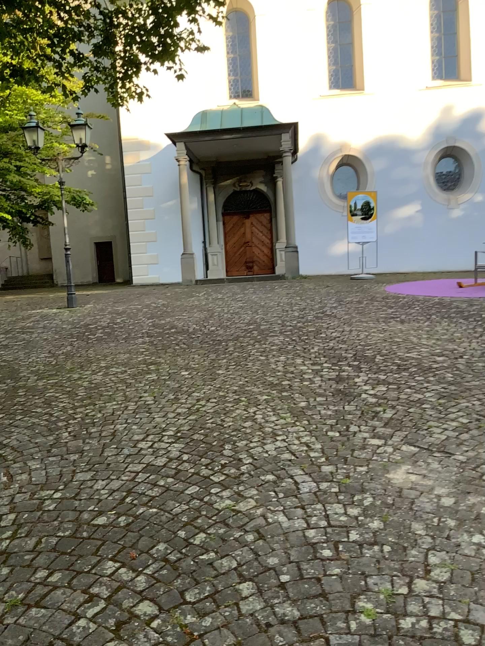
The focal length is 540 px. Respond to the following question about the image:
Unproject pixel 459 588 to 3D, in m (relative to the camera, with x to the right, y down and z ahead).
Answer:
(0.75, 0.94, 1.86)

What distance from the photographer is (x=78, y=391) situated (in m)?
4.57

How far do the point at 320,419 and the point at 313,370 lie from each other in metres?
1.16

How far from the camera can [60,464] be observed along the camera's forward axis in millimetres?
3059

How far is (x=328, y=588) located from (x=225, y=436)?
1.55m

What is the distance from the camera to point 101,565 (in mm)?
2111

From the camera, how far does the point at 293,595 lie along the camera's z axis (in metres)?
1.86

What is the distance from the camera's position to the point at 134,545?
223cm

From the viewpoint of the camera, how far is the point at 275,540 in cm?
219

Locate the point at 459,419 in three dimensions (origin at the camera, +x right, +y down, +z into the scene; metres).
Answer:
(1.38, 0.65, 3.42)

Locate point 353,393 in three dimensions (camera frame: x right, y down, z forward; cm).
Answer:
(84, 58, 406)

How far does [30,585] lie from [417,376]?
3244 mm

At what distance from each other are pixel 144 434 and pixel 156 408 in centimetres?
51

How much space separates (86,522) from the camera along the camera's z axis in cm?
243

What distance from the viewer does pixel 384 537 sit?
2.17 m

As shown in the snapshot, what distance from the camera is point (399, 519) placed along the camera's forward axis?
2.30m

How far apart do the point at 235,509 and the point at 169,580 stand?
52 centimetres
